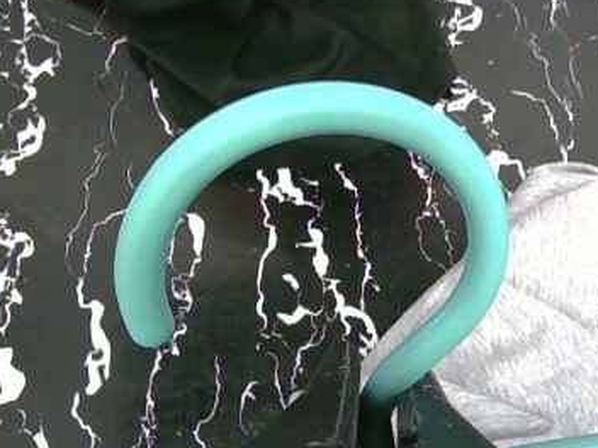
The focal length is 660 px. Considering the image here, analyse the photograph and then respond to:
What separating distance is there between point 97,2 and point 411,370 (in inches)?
16.90

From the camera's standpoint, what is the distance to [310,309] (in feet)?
1.204

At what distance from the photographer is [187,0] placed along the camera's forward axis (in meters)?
0.399

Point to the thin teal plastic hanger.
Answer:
[323, 106]

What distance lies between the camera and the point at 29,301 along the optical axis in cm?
38.9

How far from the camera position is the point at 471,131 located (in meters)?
0.403

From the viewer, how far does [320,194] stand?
1.302 feet

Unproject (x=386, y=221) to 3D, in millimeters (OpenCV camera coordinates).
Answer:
(51, -1, 384)

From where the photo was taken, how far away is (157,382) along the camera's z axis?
1.183 ft

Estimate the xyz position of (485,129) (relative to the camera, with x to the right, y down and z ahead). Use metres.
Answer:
(0.115, -0.058, 0.402)

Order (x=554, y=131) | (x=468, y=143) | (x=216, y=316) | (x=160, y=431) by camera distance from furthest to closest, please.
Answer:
(x=554, y=131) → (x=216, y=316) → (x=160, y=431) → (x=468, y=143)

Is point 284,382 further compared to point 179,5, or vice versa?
point 179,5

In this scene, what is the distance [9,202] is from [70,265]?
59 millimetres

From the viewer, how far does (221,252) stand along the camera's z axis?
1.273 ft

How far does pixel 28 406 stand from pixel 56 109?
0.608ft

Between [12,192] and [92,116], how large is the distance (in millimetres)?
66

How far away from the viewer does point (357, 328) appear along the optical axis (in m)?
0.359

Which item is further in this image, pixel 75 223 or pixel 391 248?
pixel 75 223
